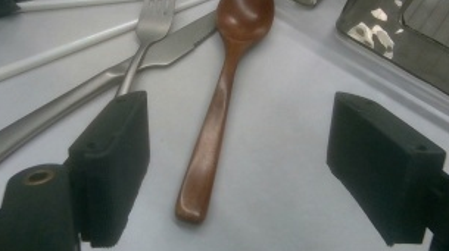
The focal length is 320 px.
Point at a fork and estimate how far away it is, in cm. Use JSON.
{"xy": [152, 25], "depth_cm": 22.7}
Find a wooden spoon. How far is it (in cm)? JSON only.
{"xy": [246, 8], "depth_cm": 22.3}
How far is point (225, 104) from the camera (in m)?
0.188
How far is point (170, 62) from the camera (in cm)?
21.1
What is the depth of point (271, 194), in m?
0.167
